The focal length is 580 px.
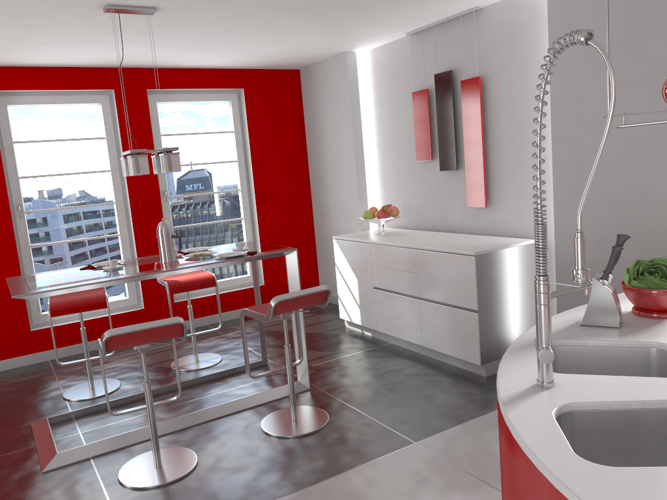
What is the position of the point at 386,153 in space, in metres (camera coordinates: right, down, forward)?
(0.51, -0.93, 5.60)

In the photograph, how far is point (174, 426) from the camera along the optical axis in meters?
3.57

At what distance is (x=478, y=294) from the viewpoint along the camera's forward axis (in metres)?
3.88

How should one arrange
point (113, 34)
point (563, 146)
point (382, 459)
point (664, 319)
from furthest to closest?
1. point (113, 34)
2. point (563, 146)
3. point (382, 459)
4. point (664, 319)

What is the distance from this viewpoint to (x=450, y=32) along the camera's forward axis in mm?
4645

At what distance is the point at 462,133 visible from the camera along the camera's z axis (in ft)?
15.4

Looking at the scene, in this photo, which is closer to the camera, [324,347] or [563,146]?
[563,146]

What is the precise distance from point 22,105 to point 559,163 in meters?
4.48

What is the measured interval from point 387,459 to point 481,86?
2.89m

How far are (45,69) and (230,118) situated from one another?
179 centimetres

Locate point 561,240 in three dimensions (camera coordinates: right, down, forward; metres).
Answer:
(1.50, -0.06, 3.79)

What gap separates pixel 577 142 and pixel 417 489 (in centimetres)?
229

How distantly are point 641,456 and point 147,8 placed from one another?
139 inches

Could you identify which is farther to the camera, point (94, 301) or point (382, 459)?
point (94, 301)

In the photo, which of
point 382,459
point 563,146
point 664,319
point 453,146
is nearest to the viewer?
point 664,319

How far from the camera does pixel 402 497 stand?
8.71 ft

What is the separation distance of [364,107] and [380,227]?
1.38 m

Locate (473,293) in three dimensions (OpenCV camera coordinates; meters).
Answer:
(0.95, 0.30, 3.89)

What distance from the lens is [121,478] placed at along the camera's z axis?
3.02 meters

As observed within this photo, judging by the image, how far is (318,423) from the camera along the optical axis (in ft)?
11.4

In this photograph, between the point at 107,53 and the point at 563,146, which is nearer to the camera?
the point at 563,146

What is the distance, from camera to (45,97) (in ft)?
17.0

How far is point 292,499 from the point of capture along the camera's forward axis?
8.90 ft
